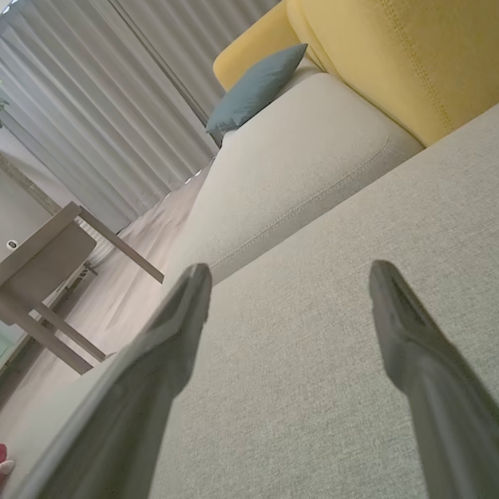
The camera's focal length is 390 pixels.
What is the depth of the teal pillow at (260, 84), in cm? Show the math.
Real span ~ 54.3 cm
Edge pixels: (213, 131), (301, 44)
Apparent span = sqrt((301 - 213)**2 + (131 - 44)**2) = 124 px
Distance from the camera = focal length * real span / apparent span = 390 * 54.3 / 124 = 170.8 cm
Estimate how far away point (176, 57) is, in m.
3.50
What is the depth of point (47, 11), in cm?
332.0
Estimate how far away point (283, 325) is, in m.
0.33
